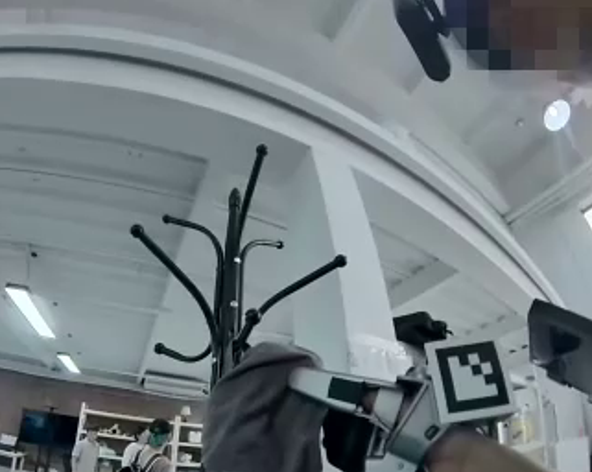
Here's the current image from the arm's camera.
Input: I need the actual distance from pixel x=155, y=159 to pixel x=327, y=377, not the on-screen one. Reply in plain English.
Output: A straight line from pixel x=155, y=159 to pixel x=327, y=377 would be 5.0 feet long.
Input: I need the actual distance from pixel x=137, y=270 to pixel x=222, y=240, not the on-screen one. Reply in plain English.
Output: A straight line from pixel x=137, y=270 to pixel x=222, y=240 would be 2.6 feet long.
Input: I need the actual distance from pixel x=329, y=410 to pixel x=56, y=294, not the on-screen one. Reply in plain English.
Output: A straight line from pixel x=329, y=410 to pixel x=56, y=294 would be 9.9 feet long.
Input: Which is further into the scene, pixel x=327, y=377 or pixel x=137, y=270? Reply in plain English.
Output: In this photo, of pixel x=327, y=377 and pixel x=137, y=270, the more distant one is pixel x=137, y=270.
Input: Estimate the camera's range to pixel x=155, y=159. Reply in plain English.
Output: The photo places pixel x=155, y=159 at a depth of 4.7 feet.
